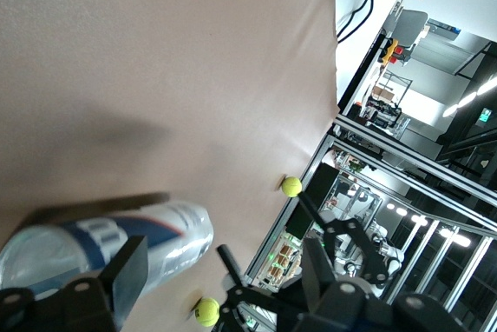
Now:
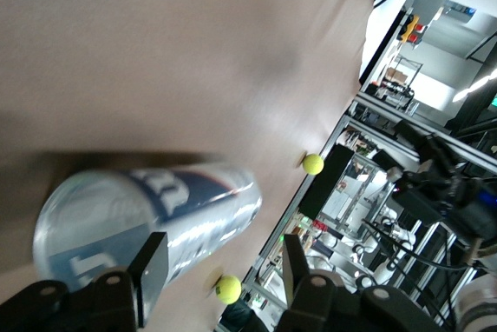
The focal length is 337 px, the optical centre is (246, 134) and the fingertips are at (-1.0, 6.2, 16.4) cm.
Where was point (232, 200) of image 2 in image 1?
[176, 240]
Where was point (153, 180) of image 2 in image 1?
[96, 230]
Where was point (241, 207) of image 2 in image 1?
[187, 244]
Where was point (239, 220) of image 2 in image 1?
[187, 254]
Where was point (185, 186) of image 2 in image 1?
[124, 234]
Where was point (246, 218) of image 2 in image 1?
[194, 253]
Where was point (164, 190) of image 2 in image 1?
[105, 240]
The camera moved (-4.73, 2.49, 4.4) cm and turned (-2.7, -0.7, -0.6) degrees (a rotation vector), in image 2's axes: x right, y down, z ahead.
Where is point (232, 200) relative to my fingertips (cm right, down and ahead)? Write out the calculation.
Same point in image 1: (176, 240)
Lens distortion: small
Corrected for the turn = (176, 240) rotated by (2.7, 0.7, 0.6) degrees = (180, 222)
Disparity in x = 180 - 232 = -52 px
Pixels from centre = 180 - 246 = -66 px
Depth = (focal length * move right - pixels from centre * move ahead) / disparity = (337 * (-4.73) - (-66) * 4.4) / (-52) = (-1594.01 - (-290.4)) / (-52) = -1303.61 / (-52) = 25.1 cm
Right of the camera = (x - centre x) * depth / focal length = (232 - 246) * 25.1 / 337 = -1.0 cm
Down from the camera = (y - centre y) * depth / focal length = (200 - 134) * 25.1 / 337 = 4.9 cm
From the fingertips = (right, down, depth) - fingertips = (-1.0, 4.9, 25.1) - (-1.0, 6.2, 16.4) = (0.0, -1.3, 8.7) cm
Would the fingertips close on that exact spot? no
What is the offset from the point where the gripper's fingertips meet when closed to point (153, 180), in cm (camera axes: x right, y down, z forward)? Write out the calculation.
Same point in image 1: (96, 230)
Lens distortion: small
Corrected for the turn = (96, 230) rotated by (2.7, 0.7, 0.6) degrees = (102, 211)
Disparity in x = 102 - 153 = -51 px
Pixels from centre = 102 - 246 = -144 px
Depth = (focal length * move right - pixels from centre * move ahead) / disparity = (337 * (-4.73) - (-144) * 4.4) / (-51) = (-1594.01 - (-633.6)) / (-51) = -960.41 / (-51) = 18.8 cm
Right of the camera = (x - centre x) * depth / focal length = (153 - 246) * 18.8 / 337 = -5.2 cm
Down from the camera = (y - centre y) * depth / focal length = (180 - 134) * 18.8 / 337 = 2.6 cm
From the fingertips = (right, down, depth) - fingertips = (-5.2, 2.6, 18.8) - (-1.0, 6.2, 16.4) = (-4.2, -3.6, 2.4) cm
Would the fingertips close on that exact spot? no
